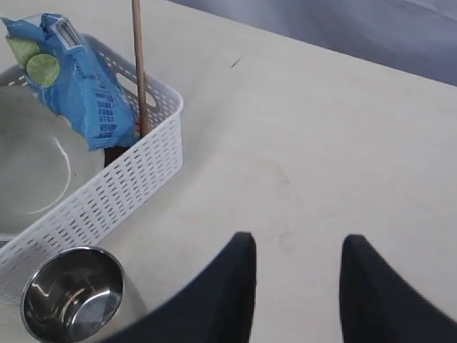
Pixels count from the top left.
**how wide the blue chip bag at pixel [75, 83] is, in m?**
About 0.055m.

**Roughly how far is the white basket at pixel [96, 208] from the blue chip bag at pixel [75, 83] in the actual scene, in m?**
About 0.101m.

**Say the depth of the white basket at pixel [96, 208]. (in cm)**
About 35.8cm.

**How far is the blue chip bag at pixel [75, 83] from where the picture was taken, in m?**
About 0.320m.

